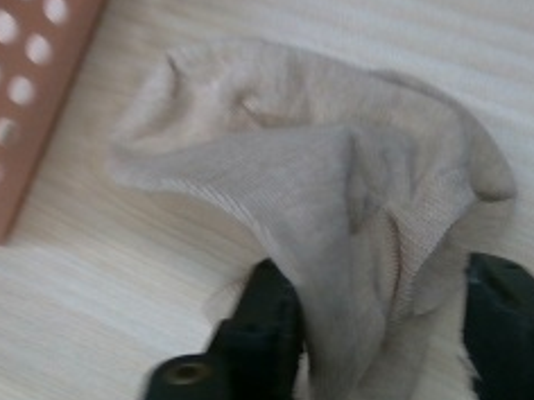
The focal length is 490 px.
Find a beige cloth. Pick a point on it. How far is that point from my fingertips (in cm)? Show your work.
Where the fingertips would meet: at (379, 290), depth ≈ 11.2 cm
Beige cloth: at (326, 148), depth ≈ 13.5 cm
Ahead = object depth - fingertip depth = 13.5 - 11.2 = 2.3 cm
Right of the fingertips ≈ -1.3 cm
Down from the fingertips ≈ -3.8 cm
Straight-line distance = sqrt(ahead^2 + right^2 + down^2) = sqrt(2.3^2 + (-1.3)^2 + (-3.8)^2) = 4.6 cm
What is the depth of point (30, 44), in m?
0.158
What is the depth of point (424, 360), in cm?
17.2
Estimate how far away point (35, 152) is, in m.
0.181
